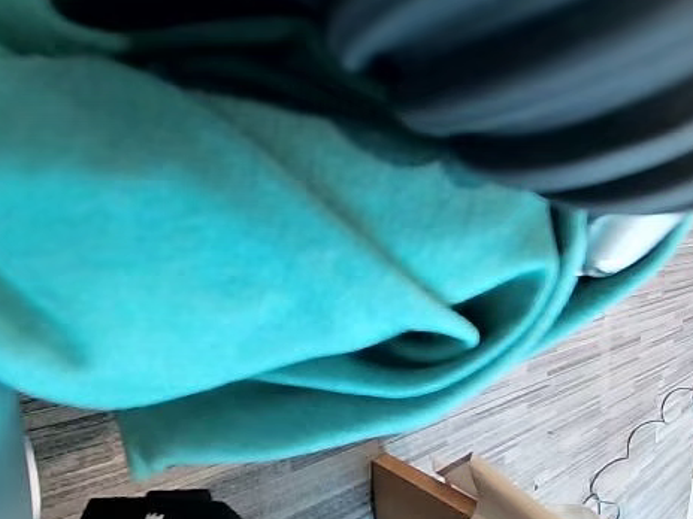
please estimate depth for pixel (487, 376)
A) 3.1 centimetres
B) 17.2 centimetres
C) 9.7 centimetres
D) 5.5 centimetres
C
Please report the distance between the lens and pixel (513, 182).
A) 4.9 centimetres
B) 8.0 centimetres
B
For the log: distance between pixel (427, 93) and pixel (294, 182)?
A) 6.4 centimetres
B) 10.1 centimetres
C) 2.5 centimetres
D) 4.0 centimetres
C
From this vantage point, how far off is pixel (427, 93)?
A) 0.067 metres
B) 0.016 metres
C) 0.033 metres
A
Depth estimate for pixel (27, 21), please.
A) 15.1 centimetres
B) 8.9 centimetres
B
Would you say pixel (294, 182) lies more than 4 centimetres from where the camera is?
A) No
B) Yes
B
